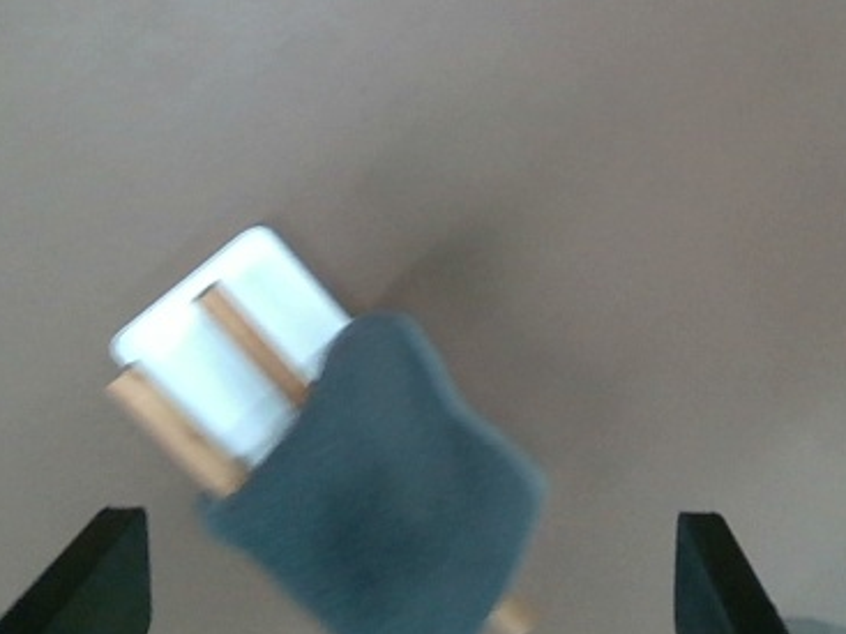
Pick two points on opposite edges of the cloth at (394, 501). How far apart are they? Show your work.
Real span: about 13.4 cm
Edge pixels: (299, 416), (499, 597)
Span in pixels = sqrt((499 - 299)^2 + (597 - 416)^2) = 270 px
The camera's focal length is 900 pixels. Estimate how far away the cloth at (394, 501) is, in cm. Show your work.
Depth = focal length * real span / span in pixels = 900 * 13.4 / 270 = 44.7 cm
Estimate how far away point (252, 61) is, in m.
0.487
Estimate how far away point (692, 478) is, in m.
0.576
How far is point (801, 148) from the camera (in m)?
0.561
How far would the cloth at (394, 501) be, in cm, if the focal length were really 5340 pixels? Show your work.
Depth = focal length * real span / span in pixels = 5340 * 13.4 / 270 = 265.0 cm
